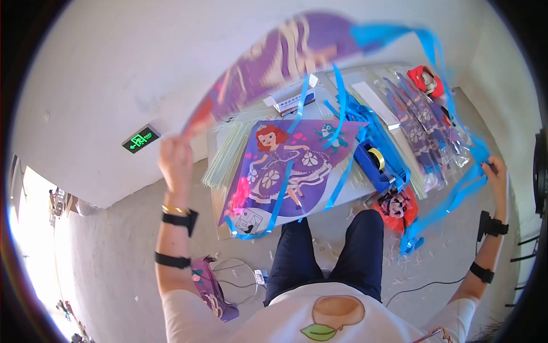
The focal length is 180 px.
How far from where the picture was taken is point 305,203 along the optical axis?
691 mm

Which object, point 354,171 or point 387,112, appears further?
point 387,112

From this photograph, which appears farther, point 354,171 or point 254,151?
point 254,151

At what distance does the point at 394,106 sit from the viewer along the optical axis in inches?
29.65

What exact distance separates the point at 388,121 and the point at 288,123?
0.53m

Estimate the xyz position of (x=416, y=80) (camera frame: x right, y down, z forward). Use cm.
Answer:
(83.7, -56.9, 71.5)

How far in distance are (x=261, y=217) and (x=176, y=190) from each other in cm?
41.8

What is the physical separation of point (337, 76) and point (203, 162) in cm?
129.7

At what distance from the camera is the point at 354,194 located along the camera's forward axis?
2.193 feet

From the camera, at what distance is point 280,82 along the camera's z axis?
0.26 metres

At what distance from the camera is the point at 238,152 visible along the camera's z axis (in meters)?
0.84

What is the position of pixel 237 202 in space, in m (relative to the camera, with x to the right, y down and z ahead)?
(-0.165, 0.113, 0.668)

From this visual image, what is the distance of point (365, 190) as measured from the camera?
66.1 cm

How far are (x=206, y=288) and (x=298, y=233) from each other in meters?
0.51

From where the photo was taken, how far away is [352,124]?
773 mm

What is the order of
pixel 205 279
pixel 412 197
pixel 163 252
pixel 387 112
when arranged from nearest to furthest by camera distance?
pixel 163 252 < pixel 205 279 < pixel 387 112 < pixel 412 197

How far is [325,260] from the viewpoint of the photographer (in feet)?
3.22

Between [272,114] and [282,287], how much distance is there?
80.2 centimetres

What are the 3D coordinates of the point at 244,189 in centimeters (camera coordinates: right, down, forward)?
(-14.5, 6.4, 71.2)

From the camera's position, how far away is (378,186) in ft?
2.05

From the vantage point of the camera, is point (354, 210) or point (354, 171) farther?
point (354, 210)

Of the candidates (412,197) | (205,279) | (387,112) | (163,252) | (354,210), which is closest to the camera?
(163,252)

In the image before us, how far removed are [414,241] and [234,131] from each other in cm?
140.7
